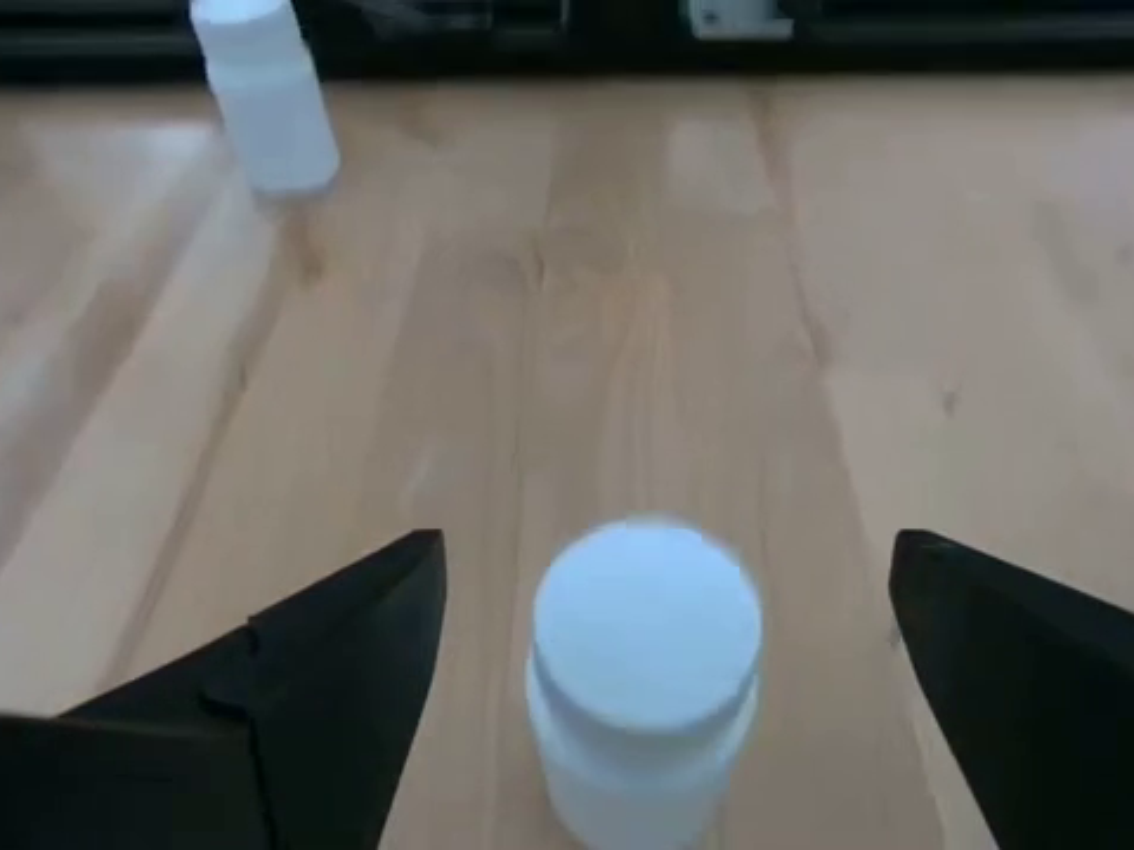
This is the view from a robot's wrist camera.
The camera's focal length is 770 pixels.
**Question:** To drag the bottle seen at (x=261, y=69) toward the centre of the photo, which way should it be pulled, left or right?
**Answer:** Right.

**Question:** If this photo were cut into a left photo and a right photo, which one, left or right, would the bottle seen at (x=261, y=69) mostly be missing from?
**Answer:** Right.

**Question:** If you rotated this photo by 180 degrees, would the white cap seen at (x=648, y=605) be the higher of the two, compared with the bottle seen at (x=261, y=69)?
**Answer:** Yes.

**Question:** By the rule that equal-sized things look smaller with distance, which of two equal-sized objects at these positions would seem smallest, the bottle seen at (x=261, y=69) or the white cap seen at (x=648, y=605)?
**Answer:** The bottle.

